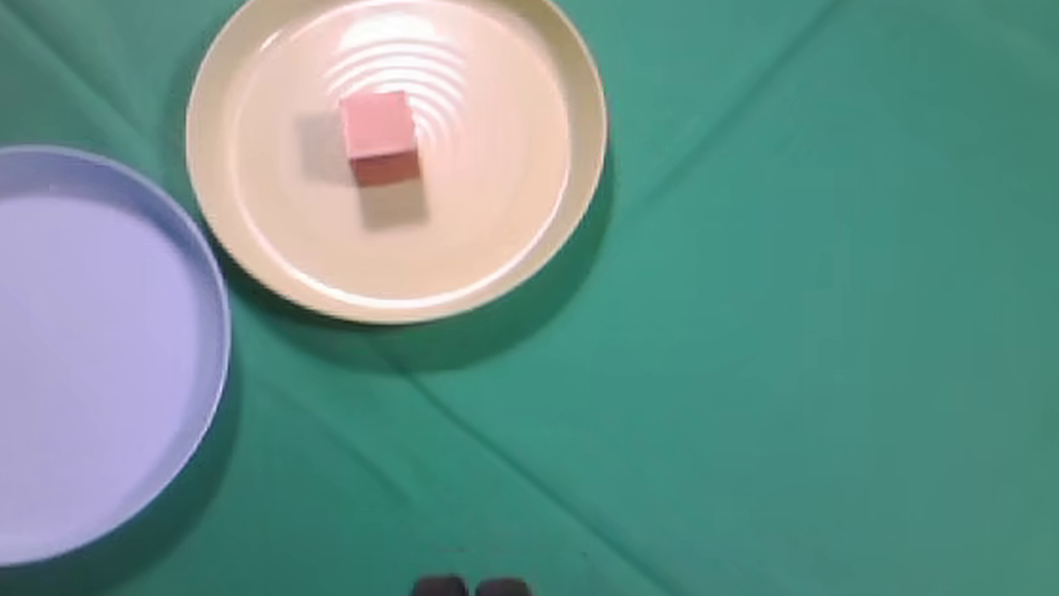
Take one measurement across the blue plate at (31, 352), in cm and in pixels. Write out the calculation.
Actual size ≈ 18.3 cm
Opposite edges: (44, 147), (44, 558)
Apparent size = 558 − 147 = 411 px
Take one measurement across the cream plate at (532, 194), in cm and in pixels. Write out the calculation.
Actual size ≈ 18.7 cm
Opposite edges: (186, 134), (606, 134)
Apparent size = 606 − 186 = 420 px
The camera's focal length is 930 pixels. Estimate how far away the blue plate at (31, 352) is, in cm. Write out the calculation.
Distance from the camera = focal length × actual size / apparent size = 930 × 18.3 / 411 = 41.4 cm
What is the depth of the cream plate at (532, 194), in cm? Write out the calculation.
Distance from the camera = focal length × actual size / apparent size = 930 × 18.7 / 420 = 41.4 cm
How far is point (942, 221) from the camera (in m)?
0.413
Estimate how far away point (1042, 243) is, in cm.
40.8
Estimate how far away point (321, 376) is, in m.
0.411
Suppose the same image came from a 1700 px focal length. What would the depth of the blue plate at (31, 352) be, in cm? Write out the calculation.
Distance from the camera = focal length × actual size / apparent size = 1700 × 18.3 / 411 = 75.7 cm
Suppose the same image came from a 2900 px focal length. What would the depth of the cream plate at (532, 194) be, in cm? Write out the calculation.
Distance from the camera = focal length × actual size / apparent size = 2900 × 18.7 / 420 = 129.1 cm
